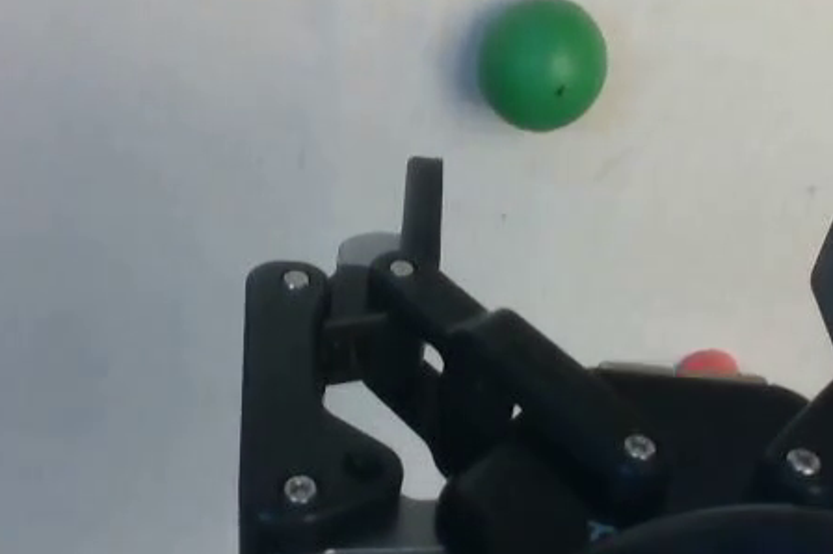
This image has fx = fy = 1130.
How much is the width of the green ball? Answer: 43mm
